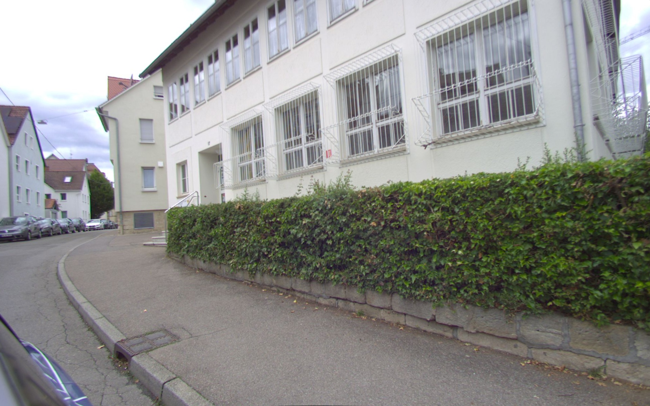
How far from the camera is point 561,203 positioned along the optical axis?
259 centimetres

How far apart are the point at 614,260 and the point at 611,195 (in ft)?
1.50

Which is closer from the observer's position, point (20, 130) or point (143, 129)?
point (143, 129)

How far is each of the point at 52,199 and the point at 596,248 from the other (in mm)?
60445

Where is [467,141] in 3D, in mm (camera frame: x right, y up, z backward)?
(2627, 1055, -6037)

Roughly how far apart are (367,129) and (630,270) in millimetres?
5912

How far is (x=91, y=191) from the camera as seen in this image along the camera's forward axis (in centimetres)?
5984

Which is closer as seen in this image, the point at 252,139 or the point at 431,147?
the point at 431,147

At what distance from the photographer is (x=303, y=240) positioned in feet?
14.8

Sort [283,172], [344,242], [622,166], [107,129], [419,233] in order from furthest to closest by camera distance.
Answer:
[107,129]
[283,172]
[344,242]
[419,233]
[622,166]

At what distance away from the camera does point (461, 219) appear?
3226mm

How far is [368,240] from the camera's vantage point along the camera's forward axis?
4.02 m

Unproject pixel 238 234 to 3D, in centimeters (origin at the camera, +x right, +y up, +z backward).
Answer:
(-138, -54, -570)

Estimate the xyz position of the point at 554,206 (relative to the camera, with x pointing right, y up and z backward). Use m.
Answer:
(1.85, -0.04, -2.68)

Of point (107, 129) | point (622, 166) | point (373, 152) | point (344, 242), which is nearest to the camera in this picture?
point (622, 166)

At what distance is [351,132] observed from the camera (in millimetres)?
8142

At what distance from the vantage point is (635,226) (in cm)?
233

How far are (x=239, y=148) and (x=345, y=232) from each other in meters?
7.02

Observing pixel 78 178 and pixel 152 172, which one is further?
pixel 78 178

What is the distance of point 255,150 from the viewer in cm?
1107

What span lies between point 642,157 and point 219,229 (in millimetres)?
5828

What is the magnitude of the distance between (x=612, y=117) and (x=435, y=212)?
157 inches

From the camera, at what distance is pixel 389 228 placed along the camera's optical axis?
3759 millimetres
